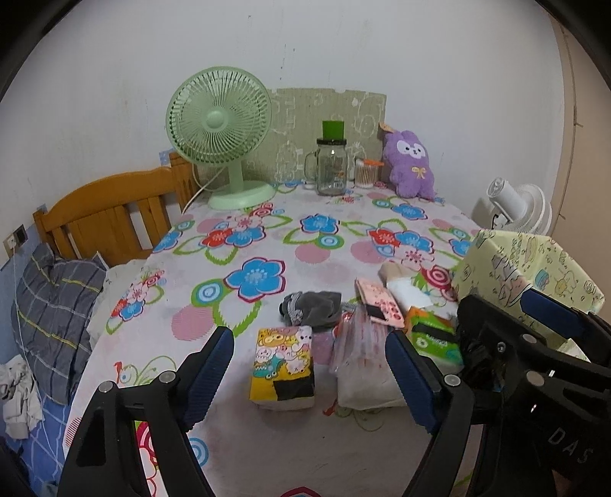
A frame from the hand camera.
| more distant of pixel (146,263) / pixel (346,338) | Pixel (146,263) |
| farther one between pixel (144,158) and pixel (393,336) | Pixel (144,158) |
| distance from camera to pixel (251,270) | 32 centimeters |
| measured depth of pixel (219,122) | 35 centimeters |
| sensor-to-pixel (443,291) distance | 28 centimeters |
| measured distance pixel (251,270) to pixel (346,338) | 18 centimeters |
